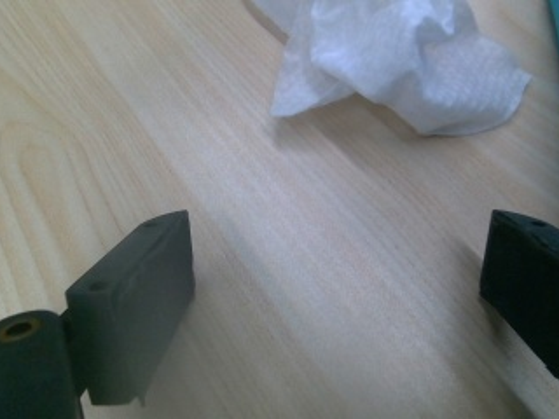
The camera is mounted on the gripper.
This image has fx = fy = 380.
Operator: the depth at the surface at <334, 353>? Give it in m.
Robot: 0.094 m
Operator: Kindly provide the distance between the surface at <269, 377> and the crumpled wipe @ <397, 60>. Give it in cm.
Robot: 8.7 cm
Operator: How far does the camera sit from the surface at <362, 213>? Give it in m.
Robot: 0.111 m
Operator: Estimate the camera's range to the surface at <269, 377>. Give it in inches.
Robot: 3.6 in
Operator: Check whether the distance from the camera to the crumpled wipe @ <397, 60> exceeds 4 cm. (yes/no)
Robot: yes
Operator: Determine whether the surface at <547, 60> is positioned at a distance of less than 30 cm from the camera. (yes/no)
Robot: yes
